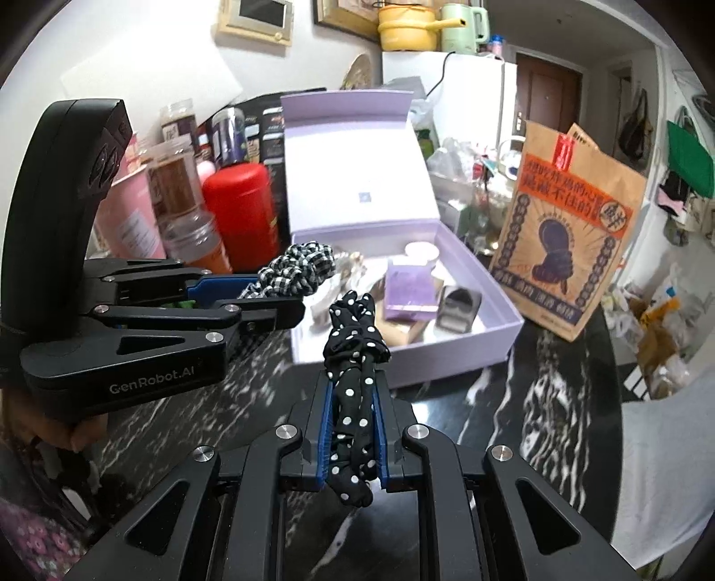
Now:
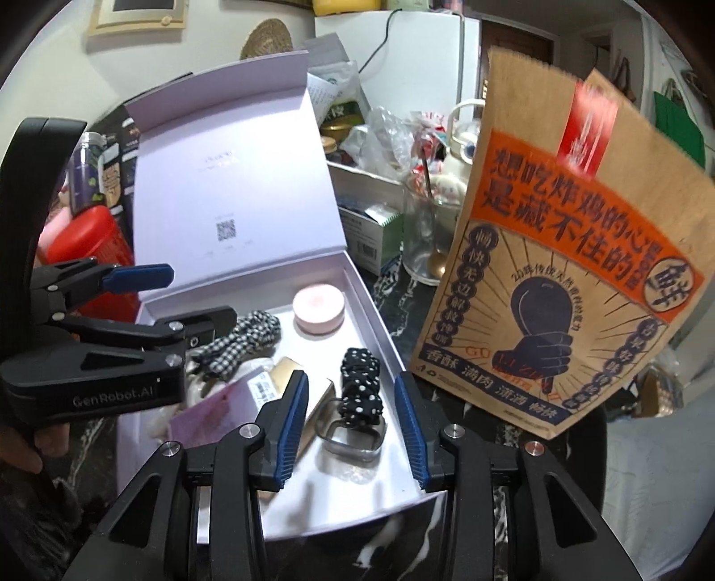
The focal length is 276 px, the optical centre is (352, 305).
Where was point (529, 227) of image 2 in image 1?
[543, 194]
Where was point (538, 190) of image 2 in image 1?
[545, 177]
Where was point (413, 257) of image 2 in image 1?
[474, 238]
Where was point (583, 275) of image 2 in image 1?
[570, 216]
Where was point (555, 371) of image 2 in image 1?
[567, 275]
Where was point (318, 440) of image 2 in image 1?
[433, 321]
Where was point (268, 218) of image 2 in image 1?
[392, 195]
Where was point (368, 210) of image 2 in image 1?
[449, 202]
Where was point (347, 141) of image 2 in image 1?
[432, 157]
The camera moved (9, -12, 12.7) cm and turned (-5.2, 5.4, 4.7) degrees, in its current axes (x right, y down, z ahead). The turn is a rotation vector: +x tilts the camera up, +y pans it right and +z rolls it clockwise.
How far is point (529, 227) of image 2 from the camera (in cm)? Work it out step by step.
Match in image 1: (543, 194)
Lens distortion: too large to triangulate
Depth ≈ 10.5 cm
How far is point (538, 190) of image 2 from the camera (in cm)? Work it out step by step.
Match in image 1: (545, 177)
Lens distortion: too large to triangulate
Depth ≈ 9.2 cm
